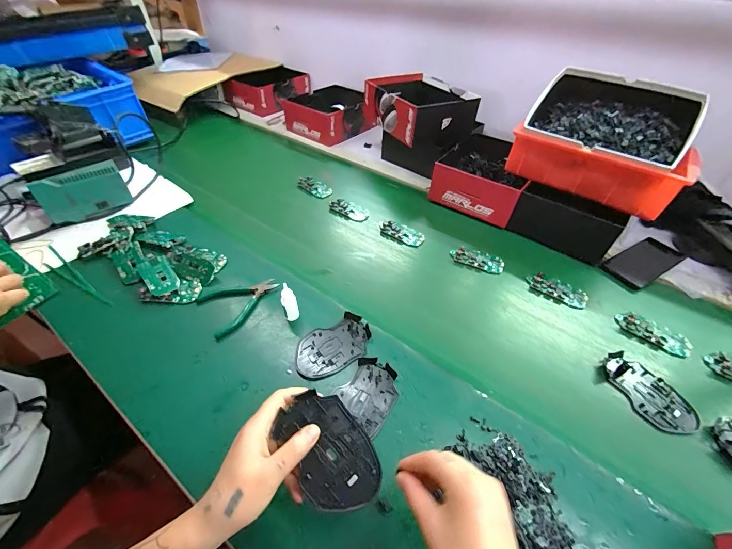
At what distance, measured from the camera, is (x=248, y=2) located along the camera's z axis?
1.124 meters

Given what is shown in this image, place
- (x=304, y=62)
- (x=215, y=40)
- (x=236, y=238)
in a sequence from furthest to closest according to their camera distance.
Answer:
(x=215, y=40) → (x=304, y=62) → (x=236, y=238)

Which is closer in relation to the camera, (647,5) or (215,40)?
(647,5)

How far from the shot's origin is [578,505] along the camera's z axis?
0.344m

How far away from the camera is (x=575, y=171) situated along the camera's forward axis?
23.01 inches

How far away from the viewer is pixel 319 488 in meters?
0.297

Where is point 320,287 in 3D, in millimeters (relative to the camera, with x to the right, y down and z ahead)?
(-80, 22, 552)

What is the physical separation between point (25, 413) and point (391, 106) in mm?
949

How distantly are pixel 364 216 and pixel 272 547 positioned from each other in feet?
1.857

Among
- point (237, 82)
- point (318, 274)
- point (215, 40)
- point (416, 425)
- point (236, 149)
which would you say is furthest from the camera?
point (215, 40)

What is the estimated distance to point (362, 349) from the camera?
46.4 centimetres

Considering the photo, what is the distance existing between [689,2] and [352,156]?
2.456 ft

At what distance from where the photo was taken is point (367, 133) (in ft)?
3.383

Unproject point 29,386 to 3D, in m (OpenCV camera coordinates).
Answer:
(-0.661, 0.219, 0.621)

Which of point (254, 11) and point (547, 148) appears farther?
point (254, 11)

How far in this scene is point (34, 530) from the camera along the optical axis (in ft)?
1.787

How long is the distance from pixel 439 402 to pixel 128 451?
0.669 metres

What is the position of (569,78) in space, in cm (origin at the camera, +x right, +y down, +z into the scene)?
(41.0, -39.5, 63.8)

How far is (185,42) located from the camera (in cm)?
133.5

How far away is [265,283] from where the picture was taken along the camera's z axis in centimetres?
53.9

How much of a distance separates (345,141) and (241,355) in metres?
0.741

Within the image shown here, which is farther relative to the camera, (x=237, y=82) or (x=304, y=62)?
(x=304, y=62)
